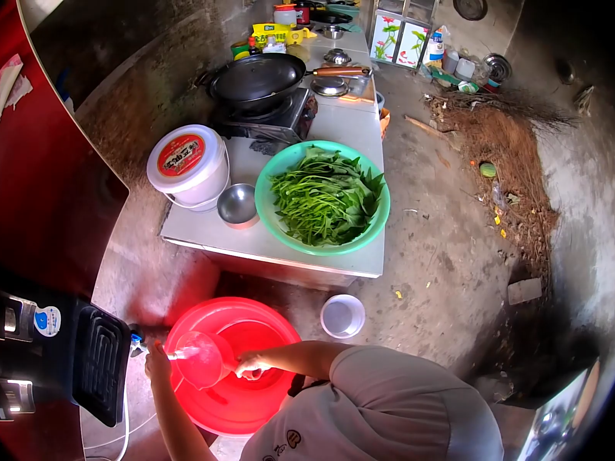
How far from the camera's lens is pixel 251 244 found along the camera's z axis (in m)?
0.717

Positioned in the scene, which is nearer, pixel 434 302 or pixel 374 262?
pixel 374 262

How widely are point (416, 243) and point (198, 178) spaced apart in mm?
1415

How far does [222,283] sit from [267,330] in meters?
0.424

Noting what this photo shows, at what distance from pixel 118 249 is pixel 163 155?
30.3cm

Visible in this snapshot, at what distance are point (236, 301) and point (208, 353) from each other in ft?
0.901

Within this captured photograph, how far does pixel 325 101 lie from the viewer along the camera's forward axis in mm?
963

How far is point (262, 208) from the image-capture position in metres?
0.618

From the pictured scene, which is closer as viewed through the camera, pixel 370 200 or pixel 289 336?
pixel 370 200

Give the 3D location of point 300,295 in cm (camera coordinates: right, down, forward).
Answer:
(-3.9, 38.9, 137.7)

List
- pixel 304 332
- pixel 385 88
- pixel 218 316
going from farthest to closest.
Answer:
1. pixel 385 88
2. pixel 304 332
3. pixel 218 316

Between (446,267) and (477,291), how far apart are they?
0.361m

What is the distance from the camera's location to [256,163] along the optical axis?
800 mm

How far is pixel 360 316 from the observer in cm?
117.2

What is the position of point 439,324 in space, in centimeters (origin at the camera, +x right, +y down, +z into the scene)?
(87.3, 61.5, 127.6)

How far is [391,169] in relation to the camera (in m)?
1.777

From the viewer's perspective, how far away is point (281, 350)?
41.8 cm

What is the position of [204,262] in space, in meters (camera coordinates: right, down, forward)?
(-0.531, 0.168, 1.138)

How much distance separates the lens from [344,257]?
684mm

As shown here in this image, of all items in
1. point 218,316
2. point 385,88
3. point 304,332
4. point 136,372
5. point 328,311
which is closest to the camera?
point 136,372

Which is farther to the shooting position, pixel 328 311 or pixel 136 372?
pixel 328 311

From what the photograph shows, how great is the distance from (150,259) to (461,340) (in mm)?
1800

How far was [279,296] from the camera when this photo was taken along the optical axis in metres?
1.346
